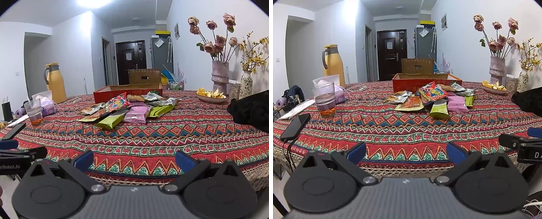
The distance from the camera to the lime-green packet at (439,110) comes out to 0.35 meters.
In camera coordinates, the yellow thermos jug at (331,65) has a depth of 0.63 meters.
The patterned red woven tablecloth at (407,128) lies at roughly 0.30 meters from the camera.
The camera sees pixel (417,28) at a depth of 2.75 meters.
